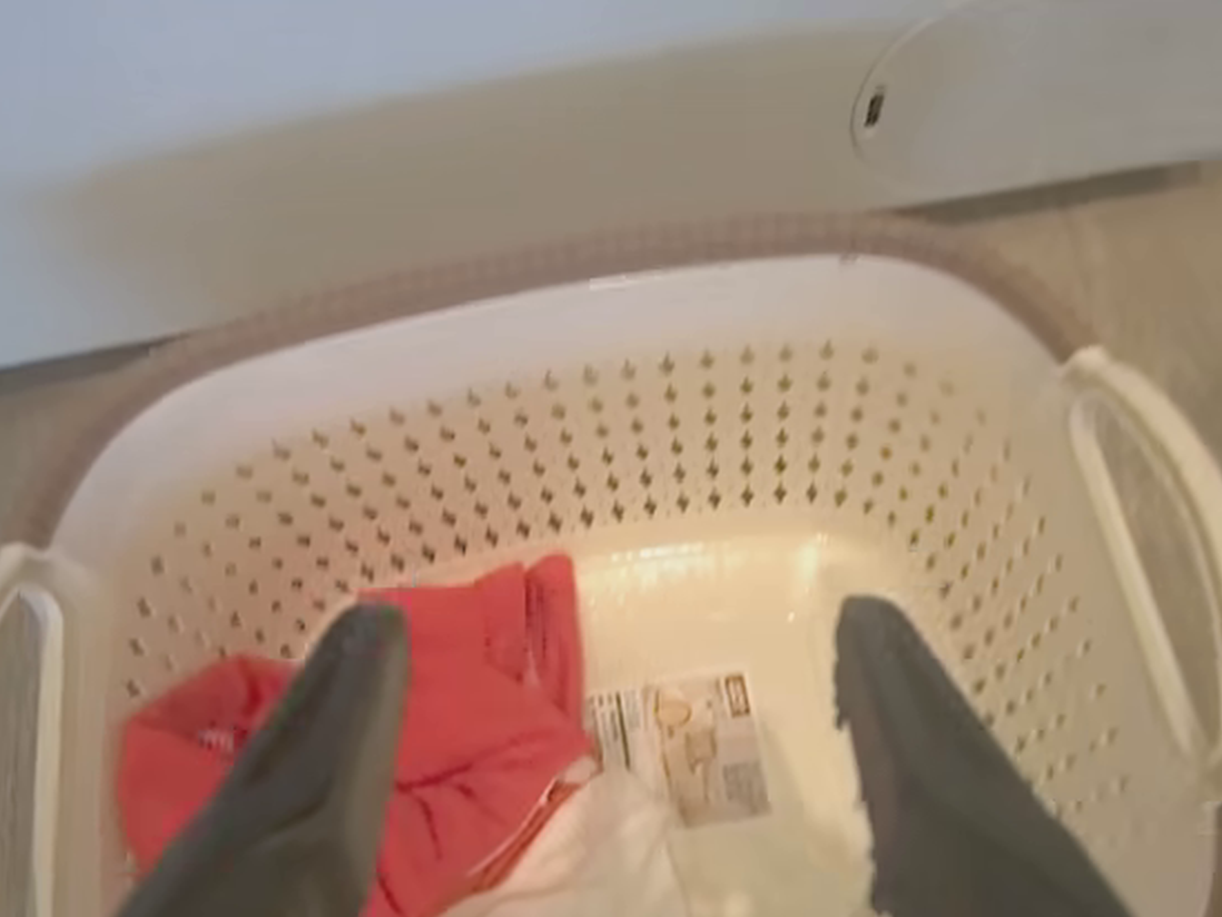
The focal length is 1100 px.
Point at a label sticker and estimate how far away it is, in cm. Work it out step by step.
Location: (675, 731)
Opposite edges: (663, 682), (689, 827)
Apparent span = √((689 − 663)² + (827 − 682)²) = 147 px
Real span ≈ 5.0 cm
Distance from the camera = focal length × real span / apparent span = 1100 × 5.0 / 147 = 37.4 cm
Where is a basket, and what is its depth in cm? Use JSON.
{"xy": [784, 415], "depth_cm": 35.5}
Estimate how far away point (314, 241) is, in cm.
40.5
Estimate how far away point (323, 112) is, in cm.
34.6
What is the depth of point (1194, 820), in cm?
23.8
